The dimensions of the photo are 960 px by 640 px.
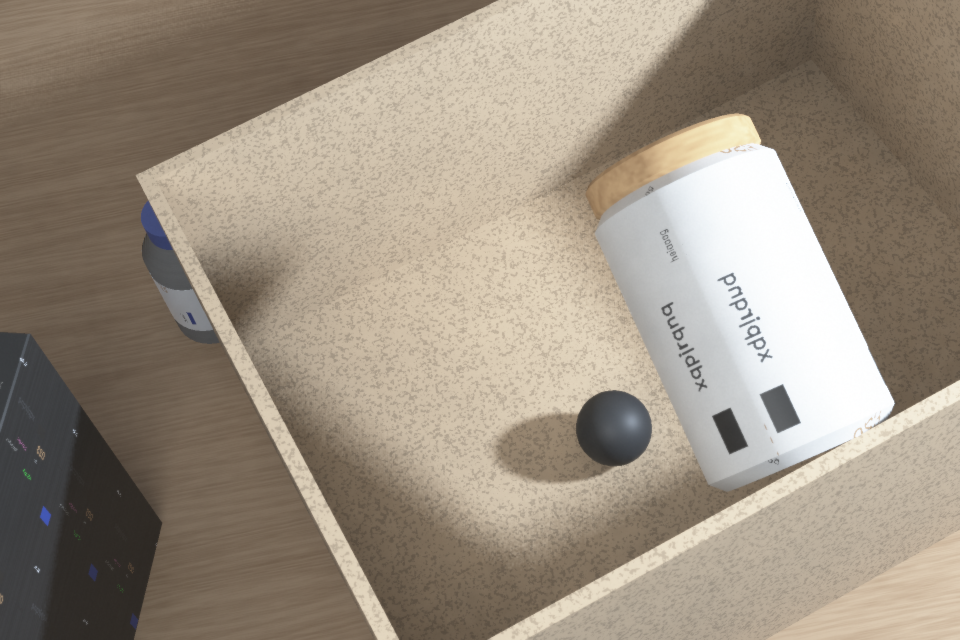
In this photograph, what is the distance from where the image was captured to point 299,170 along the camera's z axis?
2.738 ft

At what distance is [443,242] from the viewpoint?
37.30 inches

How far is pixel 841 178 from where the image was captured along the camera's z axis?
0.942 m

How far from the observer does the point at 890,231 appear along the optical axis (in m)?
0.921

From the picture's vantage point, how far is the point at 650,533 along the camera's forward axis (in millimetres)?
844

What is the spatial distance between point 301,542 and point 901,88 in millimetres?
410

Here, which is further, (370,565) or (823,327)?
(370,565)

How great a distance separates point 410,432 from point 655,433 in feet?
0.436

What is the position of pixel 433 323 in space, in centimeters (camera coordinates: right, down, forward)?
(-2.6, 0.2, 92.4)

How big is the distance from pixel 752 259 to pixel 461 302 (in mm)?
280

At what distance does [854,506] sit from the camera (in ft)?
2.363

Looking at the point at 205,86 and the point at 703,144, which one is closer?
the point at 703,144

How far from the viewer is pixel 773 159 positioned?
70.5 cm

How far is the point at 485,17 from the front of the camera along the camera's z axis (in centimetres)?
81.5

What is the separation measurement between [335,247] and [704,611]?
0.985 ft

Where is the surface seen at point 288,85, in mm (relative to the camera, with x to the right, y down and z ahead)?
(-121, -148, 1028)

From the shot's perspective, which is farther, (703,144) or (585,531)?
(585,531)

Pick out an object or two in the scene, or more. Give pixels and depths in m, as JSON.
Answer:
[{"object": "jar", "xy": [735, 301], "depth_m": 0.676}]
